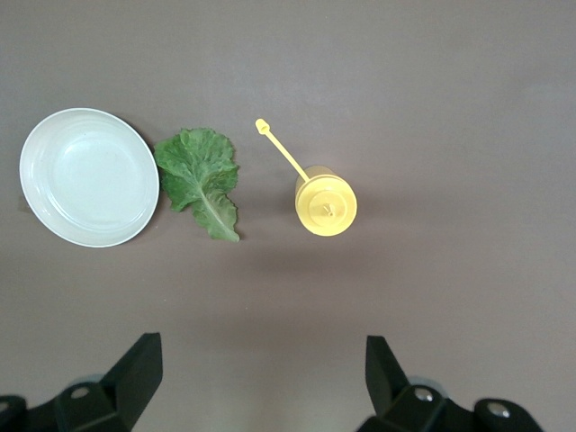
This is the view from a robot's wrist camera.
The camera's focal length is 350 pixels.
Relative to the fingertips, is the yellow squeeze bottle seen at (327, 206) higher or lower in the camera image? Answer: Higher.
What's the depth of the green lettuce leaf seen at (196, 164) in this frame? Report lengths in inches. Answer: 19.6 inches.
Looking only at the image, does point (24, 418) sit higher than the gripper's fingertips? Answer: No.
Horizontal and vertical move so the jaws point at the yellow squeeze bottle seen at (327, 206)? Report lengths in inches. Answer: Right by 1.9 inches, up by 1.9 inches.
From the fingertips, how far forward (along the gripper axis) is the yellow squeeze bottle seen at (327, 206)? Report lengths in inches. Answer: 7.4 inches.
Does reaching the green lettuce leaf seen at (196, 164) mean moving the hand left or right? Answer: Left.
